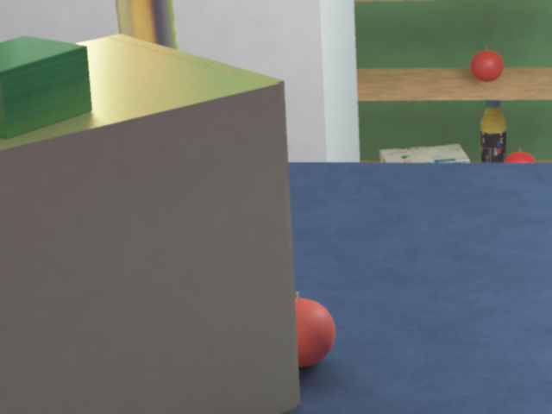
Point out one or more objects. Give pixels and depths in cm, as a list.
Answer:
- box (41, 84): 164.4 cm

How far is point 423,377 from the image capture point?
190.9 centimetres

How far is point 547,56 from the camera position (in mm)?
4315

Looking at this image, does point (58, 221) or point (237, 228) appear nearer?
point (58, 221)

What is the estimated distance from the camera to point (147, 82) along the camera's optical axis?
1783 mm

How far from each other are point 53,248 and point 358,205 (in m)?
0.829

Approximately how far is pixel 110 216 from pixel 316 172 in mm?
909

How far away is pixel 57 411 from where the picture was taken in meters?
1.688

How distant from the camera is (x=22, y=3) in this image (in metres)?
3.275

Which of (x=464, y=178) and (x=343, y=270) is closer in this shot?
(x=343, y=270)

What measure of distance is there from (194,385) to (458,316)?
38.9cm

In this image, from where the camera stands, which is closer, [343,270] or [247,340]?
[247,340]

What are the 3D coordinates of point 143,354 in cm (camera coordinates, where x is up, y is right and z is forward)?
(-13.1, -11.7, 173.1)

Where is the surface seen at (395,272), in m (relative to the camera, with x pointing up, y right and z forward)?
(-0.073, 0.134, 2.193)

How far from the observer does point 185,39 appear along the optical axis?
324.8 cm

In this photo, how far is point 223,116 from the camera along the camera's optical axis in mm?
1726

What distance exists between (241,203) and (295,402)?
0.215 m

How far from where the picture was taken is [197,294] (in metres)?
1.753
